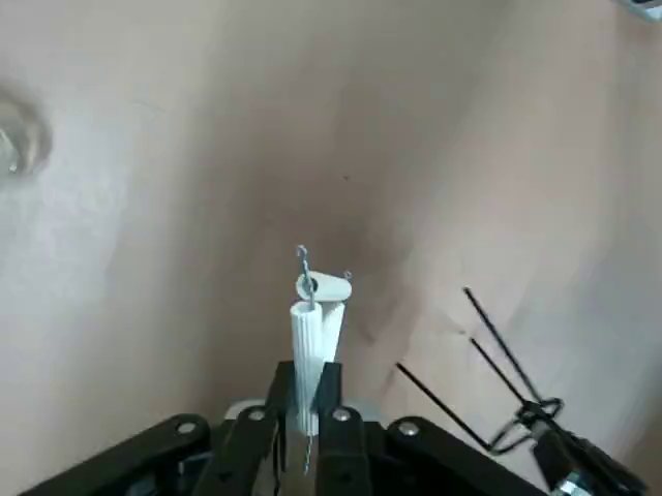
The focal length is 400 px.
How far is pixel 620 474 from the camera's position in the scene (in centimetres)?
23.6

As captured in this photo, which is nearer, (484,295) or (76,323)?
(76,323)

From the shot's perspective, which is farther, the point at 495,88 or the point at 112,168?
the point at 495,88

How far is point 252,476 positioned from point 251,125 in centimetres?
32.1

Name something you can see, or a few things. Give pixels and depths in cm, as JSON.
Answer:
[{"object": "white clay triangle", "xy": [310, 315], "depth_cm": 14.3}]

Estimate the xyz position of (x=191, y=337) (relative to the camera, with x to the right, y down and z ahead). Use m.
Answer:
(-0.143, 0.085, 0.405)

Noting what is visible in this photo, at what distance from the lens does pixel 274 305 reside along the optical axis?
0.419 m

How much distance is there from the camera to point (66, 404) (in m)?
0.391

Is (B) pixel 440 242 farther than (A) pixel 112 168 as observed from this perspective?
Yes

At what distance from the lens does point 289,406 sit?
0.126 metres

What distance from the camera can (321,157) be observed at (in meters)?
0.383

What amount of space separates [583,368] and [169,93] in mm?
648

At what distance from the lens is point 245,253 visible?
0.393m

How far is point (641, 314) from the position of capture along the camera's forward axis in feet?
1.931

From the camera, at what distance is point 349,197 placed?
15.89 inches

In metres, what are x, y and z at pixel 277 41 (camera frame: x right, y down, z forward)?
(-0.047, -0.181, 0.340)

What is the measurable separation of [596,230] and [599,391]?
279 mm

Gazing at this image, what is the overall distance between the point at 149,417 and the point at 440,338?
34.2 centimetres
